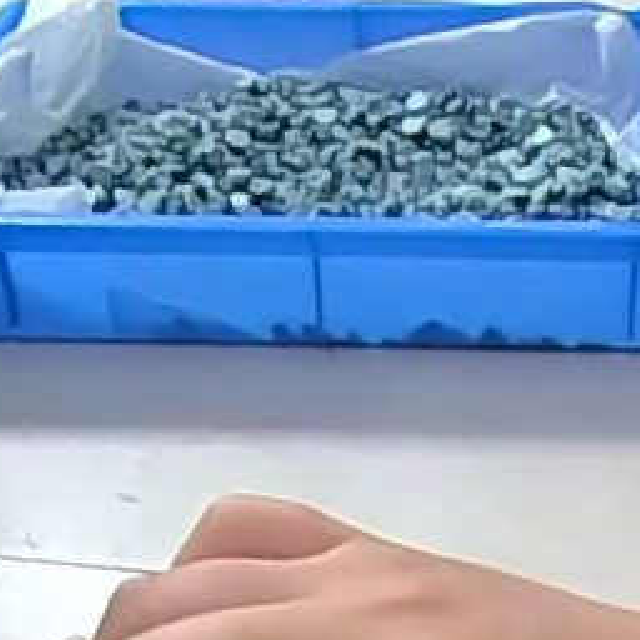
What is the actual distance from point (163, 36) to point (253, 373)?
0.249 meters

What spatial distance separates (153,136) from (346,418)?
8.00 inches

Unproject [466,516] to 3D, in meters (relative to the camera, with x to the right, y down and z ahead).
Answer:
(0.051, 0.069, 0.487)

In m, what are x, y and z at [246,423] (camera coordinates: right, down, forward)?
(-0.027, 0.039, 0.527)

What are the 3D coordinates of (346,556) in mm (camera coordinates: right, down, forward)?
(5, 41, 242)

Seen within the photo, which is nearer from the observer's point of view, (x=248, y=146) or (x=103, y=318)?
(x=103, y=318)

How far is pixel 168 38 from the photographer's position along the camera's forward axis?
2.400 feet

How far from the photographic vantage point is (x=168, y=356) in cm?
57.0

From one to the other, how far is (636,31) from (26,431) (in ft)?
1.213

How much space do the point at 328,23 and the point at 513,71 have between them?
9.8 centimetres

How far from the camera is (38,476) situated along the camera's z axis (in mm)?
510

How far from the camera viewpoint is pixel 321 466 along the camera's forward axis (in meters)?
0.504

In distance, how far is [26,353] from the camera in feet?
1.897

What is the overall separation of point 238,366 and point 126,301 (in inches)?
2.04

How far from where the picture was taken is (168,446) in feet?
1.702

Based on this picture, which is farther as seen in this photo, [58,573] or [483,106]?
[483,106]

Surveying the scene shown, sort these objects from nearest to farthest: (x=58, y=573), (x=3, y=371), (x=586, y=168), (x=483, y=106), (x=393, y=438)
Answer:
(x=58, y=573), (x=393, y=438), (x=3, y=371), (x=586, y=168), (x=483, y=106)

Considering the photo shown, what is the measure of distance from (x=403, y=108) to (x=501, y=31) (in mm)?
66

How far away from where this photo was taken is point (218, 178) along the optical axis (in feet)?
2.079

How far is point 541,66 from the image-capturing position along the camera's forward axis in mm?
710

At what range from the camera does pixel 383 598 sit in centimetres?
22.2

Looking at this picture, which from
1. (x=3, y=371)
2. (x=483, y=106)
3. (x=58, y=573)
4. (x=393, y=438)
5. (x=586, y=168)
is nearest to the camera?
(x=58, y=573)

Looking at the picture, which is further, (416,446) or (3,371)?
(3,371)
